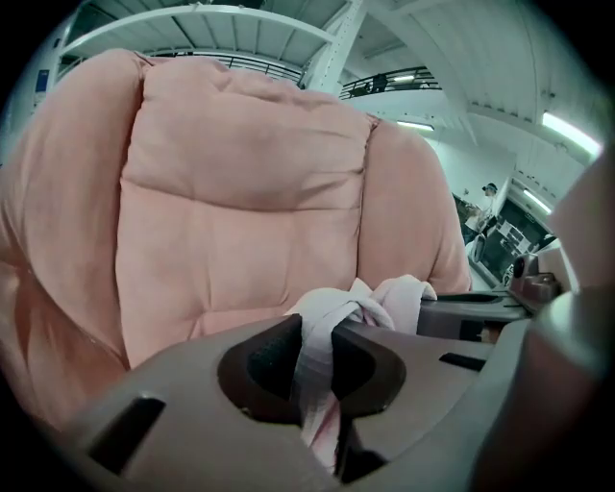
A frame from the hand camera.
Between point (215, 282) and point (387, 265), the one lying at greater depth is point (387, 265).
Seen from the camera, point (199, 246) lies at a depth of 0.137 m.
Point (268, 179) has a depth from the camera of 0.151 m.
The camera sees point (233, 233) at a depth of 0.156 m.
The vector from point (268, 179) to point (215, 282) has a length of 0.130 m.
